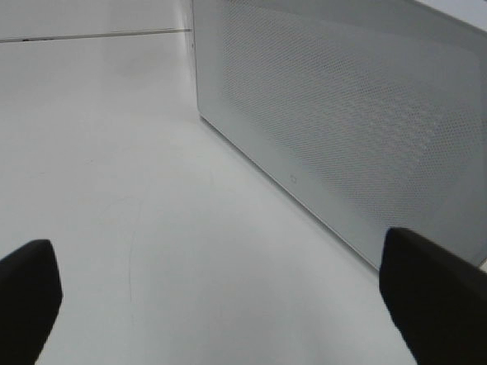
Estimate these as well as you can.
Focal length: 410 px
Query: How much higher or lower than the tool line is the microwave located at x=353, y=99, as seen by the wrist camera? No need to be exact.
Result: Up 0.02 m
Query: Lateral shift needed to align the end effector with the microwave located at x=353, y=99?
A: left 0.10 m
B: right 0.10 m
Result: B
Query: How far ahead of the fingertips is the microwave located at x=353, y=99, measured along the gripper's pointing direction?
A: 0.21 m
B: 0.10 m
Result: A
